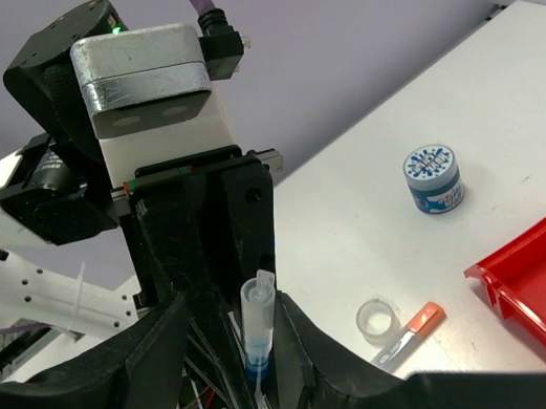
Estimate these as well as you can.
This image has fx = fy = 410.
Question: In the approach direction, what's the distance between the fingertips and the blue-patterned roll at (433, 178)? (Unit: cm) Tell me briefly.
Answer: 31.7cm more.

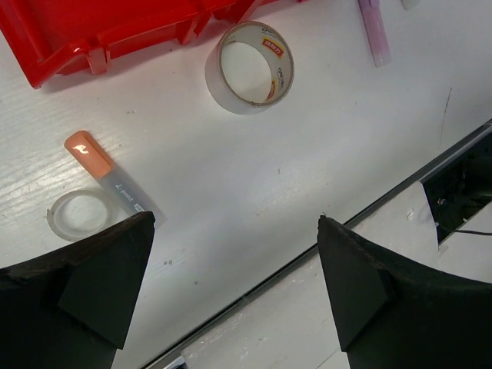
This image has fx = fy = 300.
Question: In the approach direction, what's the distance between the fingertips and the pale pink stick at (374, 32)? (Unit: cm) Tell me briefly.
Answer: 32.9cm more.

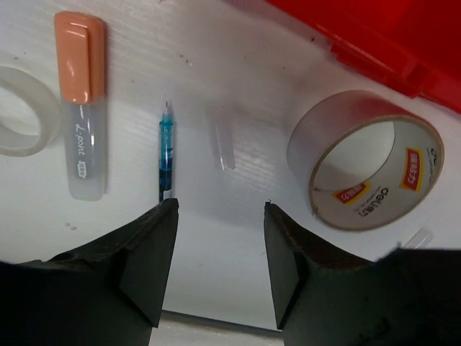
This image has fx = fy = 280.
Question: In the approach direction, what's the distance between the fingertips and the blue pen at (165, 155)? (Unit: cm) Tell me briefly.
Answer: 5.0cm more.

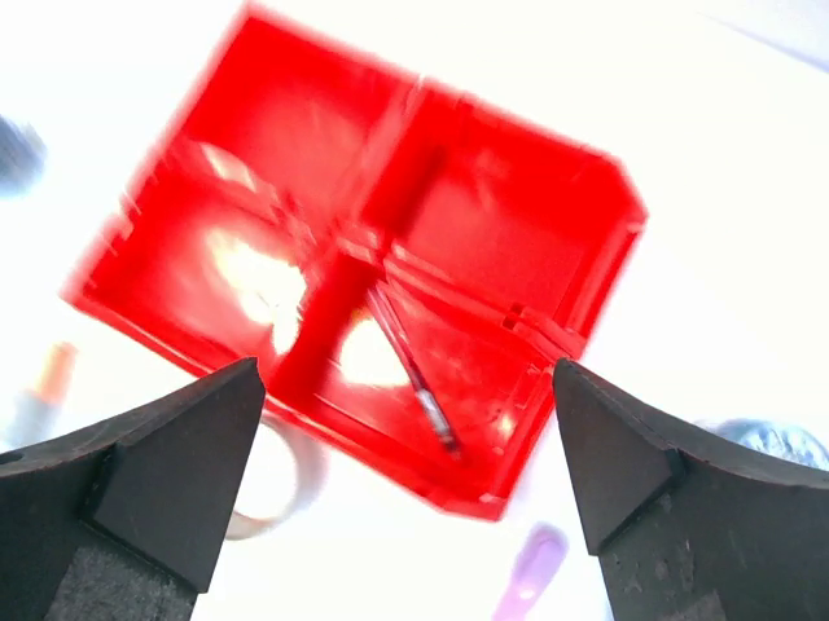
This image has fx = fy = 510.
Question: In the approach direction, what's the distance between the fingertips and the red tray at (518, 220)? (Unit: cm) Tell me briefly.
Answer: 23.4cm more.

